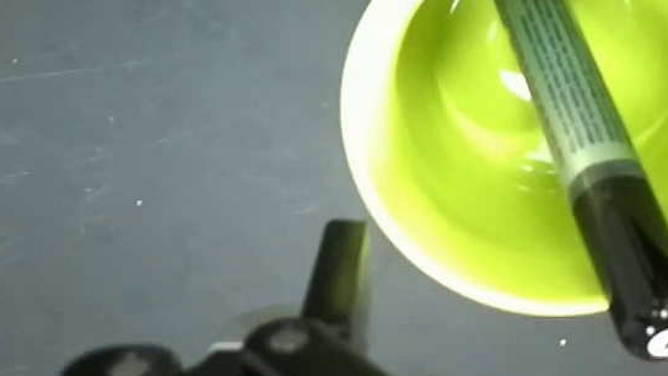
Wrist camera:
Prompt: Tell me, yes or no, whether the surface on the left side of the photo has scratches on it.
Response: Yes, there are light scratches on it.

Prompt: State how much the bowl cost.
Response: Can't tell from the photo.

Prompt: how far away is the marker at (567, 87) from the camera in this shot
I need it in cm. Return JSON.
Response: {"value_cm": 19.2}

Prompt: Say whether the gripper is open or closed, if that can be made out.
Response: It's unclear, as only part of the gripper is in view.

